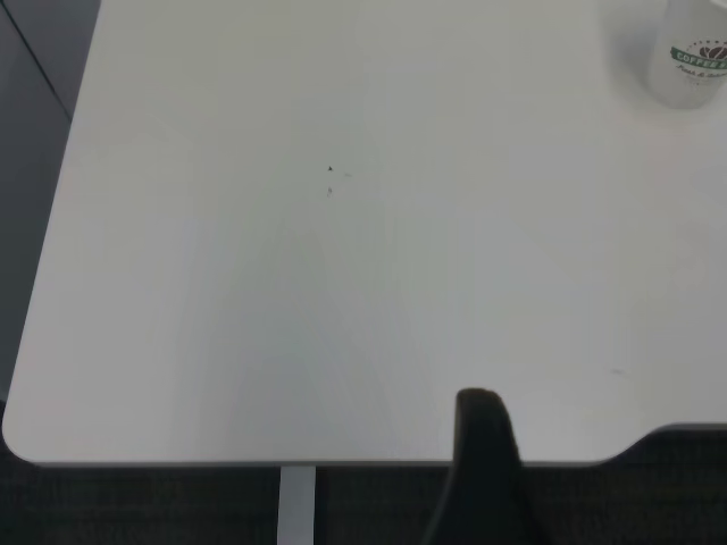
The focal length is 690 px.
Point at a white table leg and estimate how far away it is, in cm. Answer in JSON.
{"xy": [297, 504], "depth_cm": 122.6}
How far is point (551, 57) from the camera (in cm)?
64.3
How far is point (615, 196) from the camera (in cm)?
57.7
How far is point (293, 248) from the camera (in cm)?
56.4
